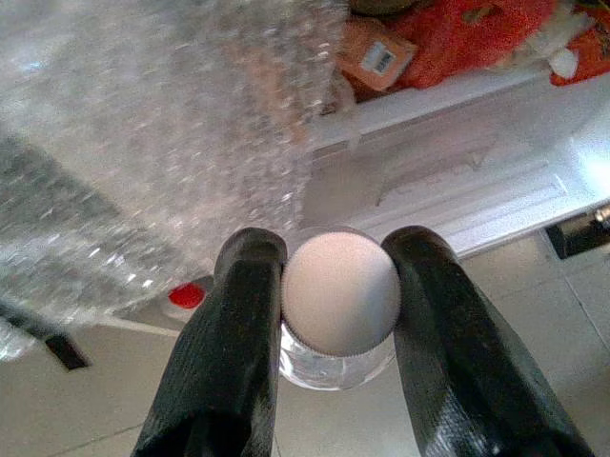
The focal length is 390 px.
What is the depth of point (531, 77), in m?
0.385
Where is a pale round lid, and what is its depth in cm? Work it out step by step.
Location: (339, 280)
Edges: (340, 231), (340, 355)
Apparent size = 355 - 231 = 124 px
True size ≈ 2.7 cm
Depth = focal length × true size / apparent size = 390 × 2.7 / 124 = 8.5 cm
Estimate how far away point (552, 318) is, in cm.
64.3
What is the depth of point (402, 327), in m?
0.084
